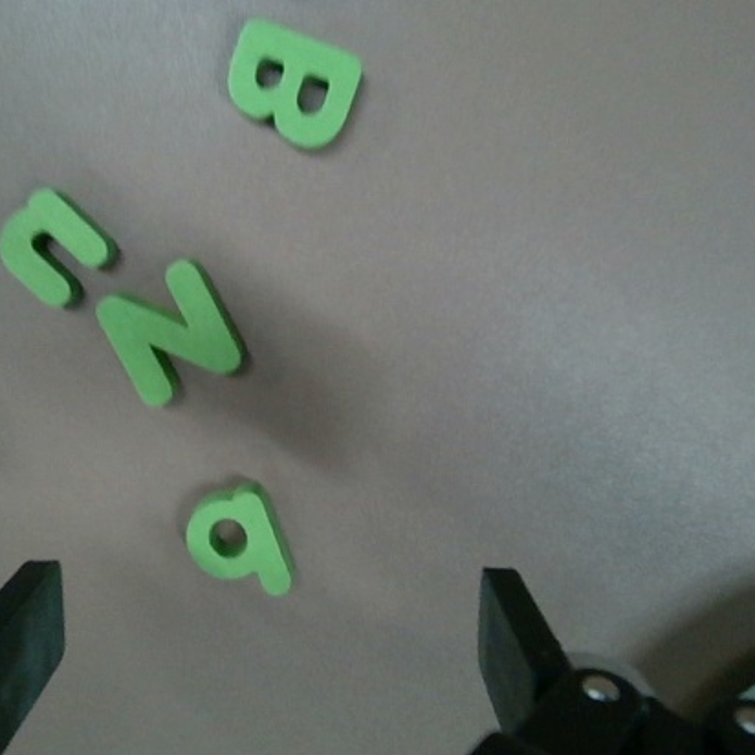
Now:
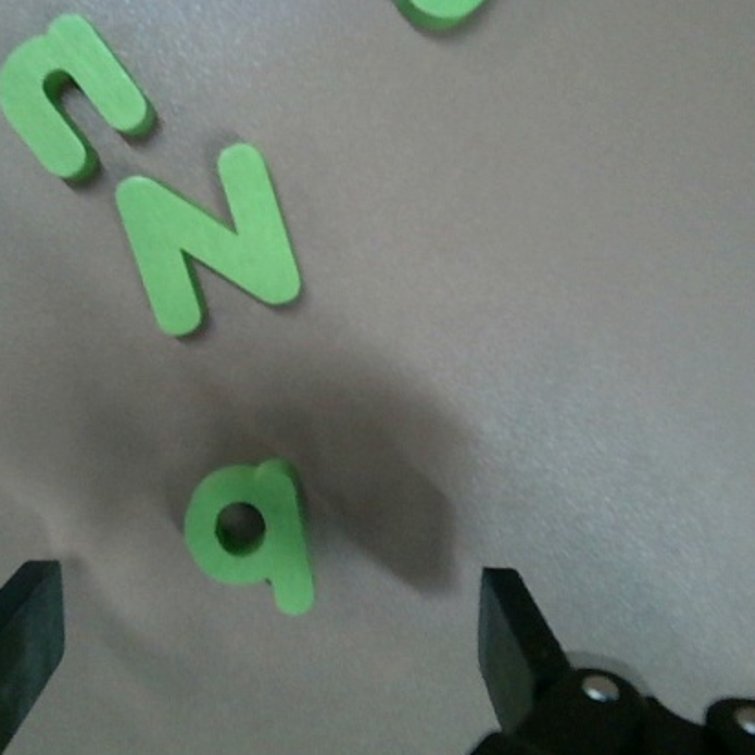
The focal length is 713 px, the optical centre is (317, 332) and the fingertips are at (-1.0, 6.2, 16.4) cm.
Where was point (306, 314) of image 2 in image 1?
[253, 375]
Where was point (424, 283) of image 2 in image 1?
[338, 339]
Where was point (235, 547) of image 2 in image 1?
[226, 551]
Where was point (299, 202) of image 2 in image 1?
[233, 295]
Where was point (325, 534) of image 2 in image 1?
[293, 532]
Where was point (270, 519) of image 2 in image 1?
[249, 527]
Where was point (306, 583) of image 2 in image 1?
[284, 571]
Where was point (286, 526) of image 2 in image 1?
[262, 530]
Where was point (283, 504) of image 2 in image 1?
[256, 515]
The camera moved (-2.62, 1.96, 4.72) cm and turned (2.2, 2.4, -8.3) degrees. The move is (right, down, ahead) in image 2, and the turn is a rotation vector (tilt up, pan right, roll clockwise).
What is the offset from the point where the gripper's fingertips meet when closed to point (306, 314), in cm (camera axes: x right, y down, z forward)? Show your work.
In image 1: (253, 375)
Lens distortion: small
Corrected for the turn = (253, 375) rotated by (-2.2, -2.4, 8.3) degrees = (215, 391)
Shift in x = 215 - 306 = -91 px
Pixels from centre = 215 - 317 = -102 px
Depth = (focal length × move right - pixels from centre × move ahead) / shift = (713 × (-2.62) - (-102) × 4.72) / (-91) = (-1868.06 - (-481.44)) / (-91) = -1386.62 / (-91) = 15.2 cm
Right of the camera = (x - centre x) × depth / focal length = (306 - 317) × 15.2 / 713 = -0.2 cm
Down from the camera = (y - centre y) × depth / focal length = (314 - 332) × 15.2 / 713 = -0.4 cm
Offset = (right, down, depth) - fingertips = (-0.2, -0.4, 15.2) - (-1.0, 6.2, 16.4) = (0.8, -6.6, -1.2) cm
Between the fingers? no
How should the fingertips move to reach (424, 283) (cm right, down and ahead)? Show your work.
In image 1: (338, 339)
Lens distortion: small
Corrected for the turn = (338, 339) rotated by (-2.2, -2.4, 8.3) degrees = (305, 367)
Shift in x = 305 - 424 = -119 px
Pixels from centre = 305 - 317 = -12 px
Depth = (focal length × move right - pixels from centre × move ahead) / shift = (713 × (-2.62) - (-12) × 4.72) / (-119) = (-1868.06 - (-56.64)) / (-119) = -1811.42 / (-119) = 15.2 cm
Right of the camera = (x - centre x) × depth / focal length = (424 - 317) × 15.2 / 713 = 2.3 cm
Down from the camera = (y - centre y) × depth / focal length = (283 - 332) × 15.2 / 713 = -1.0 cm
Offset = (right, down, depth) - fingertips = (2.3, -1.0, 15.2) - (-1.0, 6.2, 16.4) = (3.3, -7.2, -1.2) cm
Between the fingers? no
